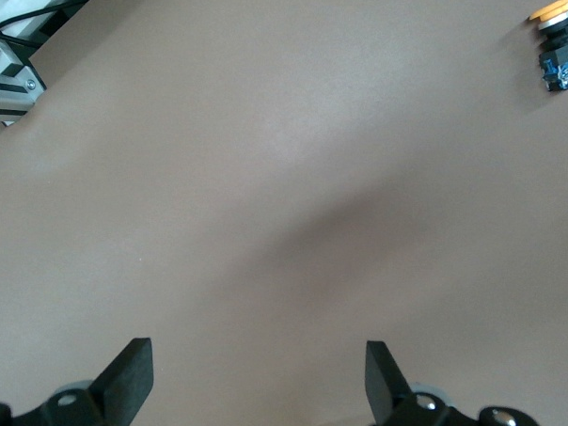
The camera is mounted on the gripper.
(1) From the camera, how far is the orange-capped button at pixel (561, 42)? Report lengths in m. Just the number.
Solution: 0.34
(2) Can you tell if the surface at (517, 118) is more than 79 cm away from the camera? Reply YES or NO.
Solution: NO
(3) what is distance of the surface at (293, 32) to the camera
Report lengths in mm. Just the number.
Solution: 395
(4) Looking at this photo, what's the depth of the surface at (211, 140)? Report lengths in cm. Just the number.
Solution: 43
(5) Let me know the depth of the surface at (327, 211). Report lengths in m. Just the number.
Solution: 0.43
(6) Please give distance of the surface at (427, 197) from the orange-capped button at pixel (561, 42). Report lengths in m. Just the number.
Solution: 0.19
